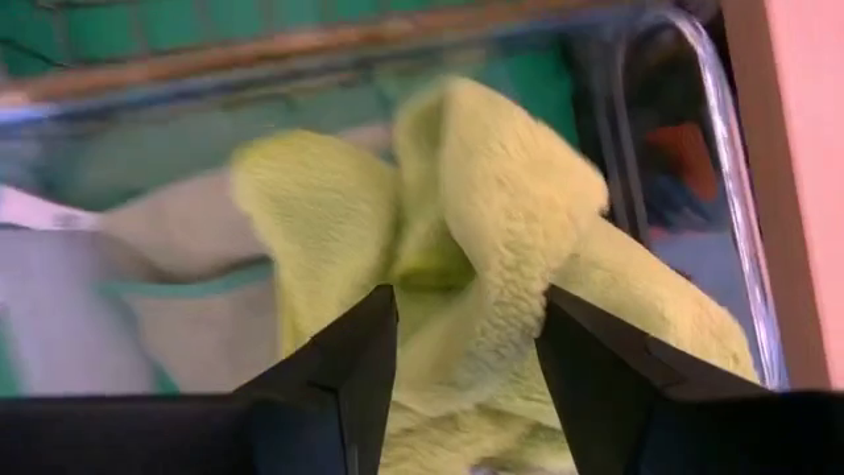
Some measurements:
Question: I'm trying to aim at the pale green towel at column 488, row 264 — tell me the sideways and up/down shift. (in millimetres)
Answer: 4 right and 17 up

